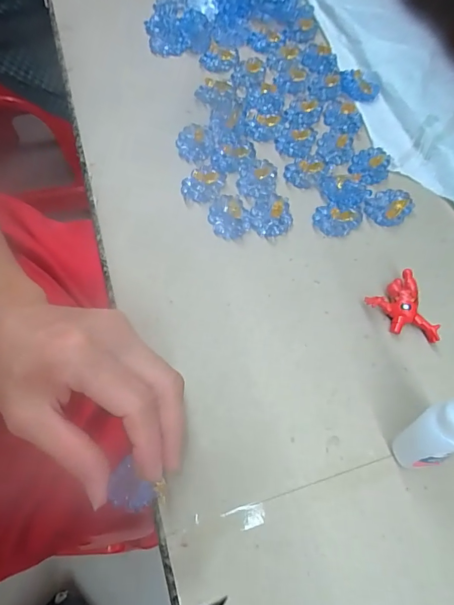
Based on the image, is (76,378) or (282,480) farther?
(282,480)

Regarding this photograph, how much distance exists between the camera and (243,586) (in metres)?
0.206

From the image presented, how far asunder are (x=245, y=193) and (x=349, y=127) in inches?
4.46

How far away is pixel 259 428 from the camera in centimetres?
23.9

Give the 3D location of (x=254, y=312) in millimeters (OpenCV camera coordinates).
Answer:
(19, 7, 272)

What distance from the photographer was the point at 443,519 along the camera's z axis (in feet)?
0.714

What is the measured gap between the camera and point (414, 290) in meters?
0.261

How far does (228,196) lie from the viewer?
1.009 feet

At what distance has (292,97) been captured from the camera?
0.357 metres

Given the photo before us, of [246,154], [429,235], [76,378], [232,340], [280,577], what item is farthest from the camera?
[246,154]

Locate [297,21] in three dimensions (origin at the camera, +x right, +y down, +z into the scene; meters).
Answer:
(0.070, -0.280, 0.390)

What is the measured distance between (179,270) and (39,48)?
68.5cm

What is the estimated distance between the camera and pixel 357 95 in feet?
1.152

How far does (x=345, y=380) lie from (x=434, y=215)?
152 millimetres

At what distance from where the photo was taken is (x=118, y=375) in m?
0.185

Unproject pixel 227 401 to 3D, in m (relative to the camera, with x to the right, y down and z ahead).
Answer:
(0.000, 0.062, 0.245)

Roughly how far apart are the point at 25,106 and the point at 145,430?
89.9 centimetres

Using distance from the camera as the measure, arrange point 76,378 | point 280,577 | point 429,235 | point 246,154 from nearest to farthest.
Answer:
point 76,378, point 280,577, point 429,235, point 246,154

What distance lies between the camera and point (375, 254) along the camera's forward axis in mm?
289

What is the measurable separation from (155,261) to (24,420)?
142 mm

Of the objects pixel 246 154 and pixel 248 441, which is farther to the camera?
pixel 246 154

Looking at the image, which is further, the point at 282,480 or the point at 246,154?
the point at 246,154

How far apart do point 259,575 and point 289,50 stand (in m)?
0.418
